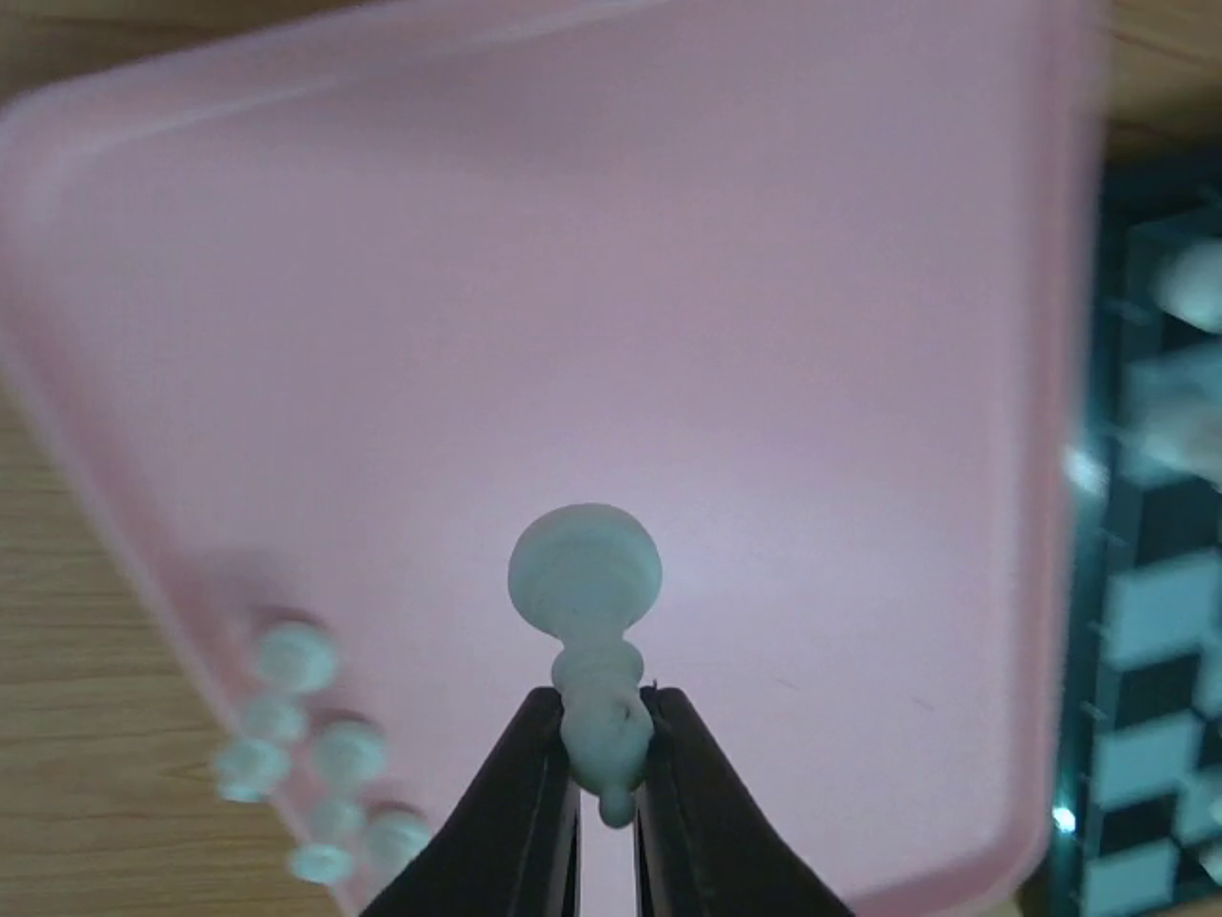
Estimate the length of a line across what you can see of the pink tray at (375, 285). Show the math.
Actual size ≈ 23.9 cm
Edges: (58, 458), (1060, 458)
Size in the image = 1060 − 58 = 1002 px
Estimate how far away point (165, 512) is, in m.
0.171
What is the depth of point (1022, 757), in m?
0.245
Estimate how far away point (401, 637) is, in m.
0.194
